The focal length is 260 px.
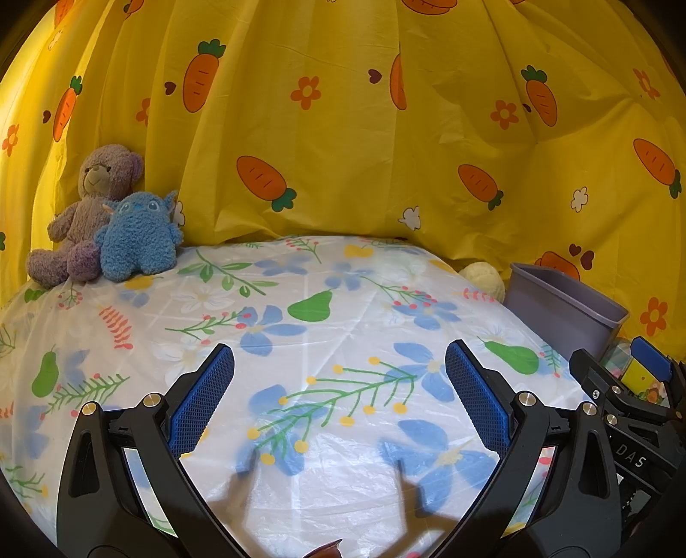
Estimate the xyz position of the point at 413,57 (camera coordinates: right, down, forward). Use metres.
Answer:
(0.177, -0.516, 0.447)

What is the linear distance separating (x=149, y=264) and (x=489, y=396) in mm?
520

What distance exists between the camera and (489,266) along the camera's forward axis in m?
0.561

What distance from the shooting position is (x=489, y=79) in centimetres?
43.2

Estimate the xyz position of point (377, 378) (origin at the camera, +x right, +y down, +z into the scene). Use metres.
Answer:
(0.038, 0.106, 0.247)

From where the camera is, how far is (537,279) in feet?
1.026

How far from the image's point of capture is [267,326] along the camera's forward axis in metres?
0.315

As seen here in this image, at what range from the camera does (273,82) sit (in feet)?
1.487

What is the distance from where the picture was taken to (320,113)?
1.562 ft

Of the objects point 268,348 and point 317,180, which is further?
point 317,180

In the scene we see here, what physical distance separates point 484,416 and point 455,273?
0.453 meters

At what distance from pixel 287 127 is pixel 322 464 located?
0.593m

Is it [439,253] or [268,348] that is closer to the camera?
[268,348]

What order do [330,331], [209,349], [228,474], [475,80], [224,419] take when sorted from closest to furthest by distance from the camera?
[228,474] < [224,419] < [209,349] < [330,331] < [475,80]

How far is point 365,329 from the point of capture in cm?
32.4

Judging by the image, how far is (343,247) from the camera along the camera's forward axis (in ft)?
1.809

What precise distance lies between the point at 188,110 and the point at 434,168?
1.943 feet

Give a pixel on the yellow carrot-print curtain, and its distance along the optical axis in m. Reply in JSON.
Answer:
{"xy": [343, 128], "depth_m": 0.470}

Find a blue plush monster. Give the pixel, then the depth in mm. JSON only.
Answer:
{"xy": [137, 234], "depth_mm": 378}

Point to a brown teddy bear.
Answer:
(92, 214)

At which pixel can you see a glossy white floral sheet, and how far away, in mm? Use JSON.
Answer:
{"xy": [325, 326], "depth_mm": 326}
